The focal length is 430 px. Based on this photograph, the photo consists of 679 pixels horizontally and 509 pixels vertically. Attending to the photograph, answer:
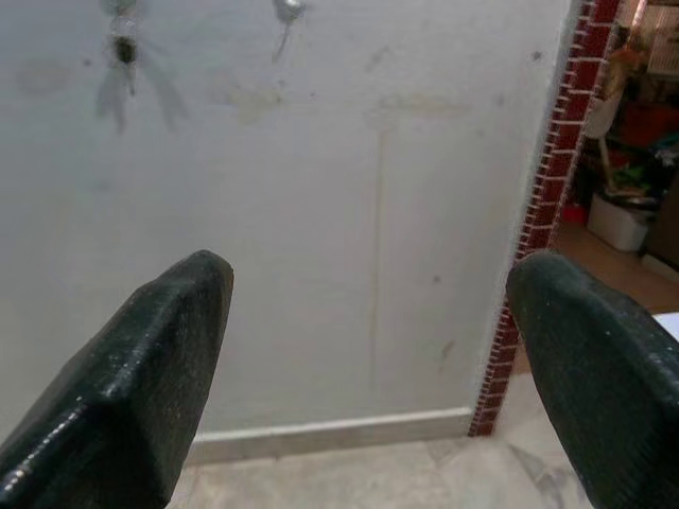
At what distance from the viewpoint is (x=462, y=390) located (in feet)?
3.319

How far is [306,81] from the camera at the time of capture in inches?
26.23

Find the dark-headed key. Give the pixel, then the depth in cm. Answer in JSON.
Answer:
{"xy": [123, 48], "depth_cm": 60.0}

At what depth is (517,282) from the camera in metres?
0.099

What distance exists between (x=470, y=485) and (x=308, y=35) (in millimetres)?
975

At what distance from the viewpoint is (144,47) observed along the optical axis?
24.12 inches

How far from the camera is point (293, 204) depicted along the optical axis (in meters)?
0.756

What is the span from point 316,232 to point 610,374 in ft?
2.387

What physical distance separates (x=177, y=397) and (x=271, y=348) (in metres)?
0.833

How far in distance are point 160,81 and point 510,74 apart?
1.851ft

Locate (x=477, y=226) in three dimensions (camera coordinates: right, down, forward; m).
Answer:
(0.271, -0.041, 0.832)

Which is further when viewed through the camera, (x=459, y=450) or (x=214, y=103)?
(x=459, y=450)

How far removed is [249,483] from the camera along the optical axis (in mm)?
942

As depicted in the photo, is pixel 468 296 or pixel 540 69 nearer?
pixel 540 69

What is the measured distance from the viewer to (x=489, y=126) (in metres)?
0.752

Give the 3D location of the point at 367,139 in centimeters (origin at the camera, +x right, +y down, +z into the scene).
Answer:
(4.8, -18.4, 72.6)

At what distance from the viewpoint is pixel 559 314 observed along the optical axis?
79 millimetres

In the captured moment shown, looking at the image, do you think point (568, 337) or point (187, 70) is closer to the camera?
point (568, 337)
